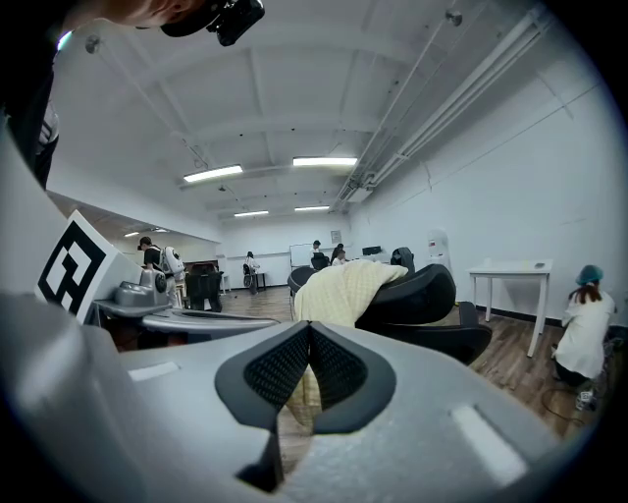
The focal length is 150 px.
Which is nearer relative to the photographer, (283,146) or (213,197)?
(283,146)

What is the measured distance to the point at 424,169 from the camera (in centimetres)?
214.6

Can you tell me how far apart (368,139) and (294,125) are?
1.64m

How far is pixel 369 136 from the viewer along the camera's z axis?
262.3 cm

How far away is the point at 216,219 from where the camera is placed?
4966 mm

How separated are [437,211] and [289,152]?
322.8cm

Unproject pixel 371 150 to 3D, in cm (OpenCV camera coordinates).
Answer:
(138.6, -222.9, 292.8)

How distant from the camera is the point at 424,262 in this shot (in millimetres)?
2480

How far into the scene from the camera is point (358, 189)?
145.90 inches

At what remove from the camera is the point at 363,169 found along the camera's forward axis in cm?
344.7

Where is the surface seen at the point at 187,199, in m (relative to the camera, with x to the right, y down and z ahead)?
(-3.548, -1.357, 3.410)

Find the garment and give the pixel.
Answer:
[344,290]

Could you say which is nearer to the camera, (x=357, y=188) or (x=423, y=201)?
(x=423, y=201)

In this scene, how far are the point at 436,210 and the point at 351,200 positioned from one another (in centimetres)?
268.0

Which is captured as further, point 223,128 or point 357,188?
point 357,188

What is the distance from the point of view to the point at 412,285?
0.522 feet

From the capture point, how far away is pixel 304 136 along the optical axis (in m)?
2.61

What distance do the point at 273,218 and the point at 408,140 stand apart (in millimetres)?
4628
